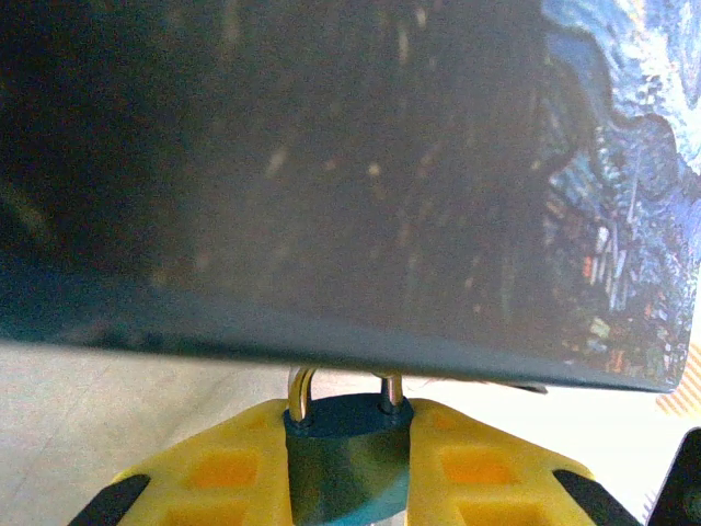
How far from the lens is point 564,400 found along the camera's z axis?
0.261 m

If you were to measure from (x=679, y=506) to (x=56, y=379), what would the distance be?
0.169m

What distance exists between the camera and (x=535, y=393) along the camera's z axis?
0.750ft

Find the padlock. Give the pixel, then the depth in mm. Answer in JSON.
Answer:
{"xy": [348, 477], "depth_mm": 79}

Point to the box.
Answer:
[329, 197]

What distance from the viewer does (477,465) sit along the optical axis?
0.071 metres

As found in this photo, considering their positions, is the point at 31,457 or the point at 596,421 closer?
the point at 31,457

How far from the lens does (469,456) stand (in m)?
0.071

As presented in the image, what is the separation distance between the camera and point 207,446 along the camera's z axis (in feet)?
0.234

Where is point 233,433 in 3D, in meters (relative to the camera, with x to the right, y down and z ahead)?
(-0.020, 0.030, 0.076)

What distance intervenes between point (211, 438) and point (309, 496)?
21mm

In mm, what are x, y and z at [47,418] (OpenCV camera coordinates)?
(-54, 28, 78)

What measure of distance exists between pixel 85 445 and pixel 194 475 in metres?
0.033

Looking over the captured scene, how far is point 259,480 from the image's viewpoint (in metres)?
0.062

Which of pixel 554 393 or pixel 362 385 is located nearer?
pixel 362 385

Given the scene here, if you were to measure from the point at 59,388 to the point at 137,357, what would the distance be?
0.014 meters

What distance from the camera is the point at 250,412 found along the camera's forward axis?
3.26 inches

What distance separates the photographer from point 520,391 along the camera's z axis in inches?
8.54
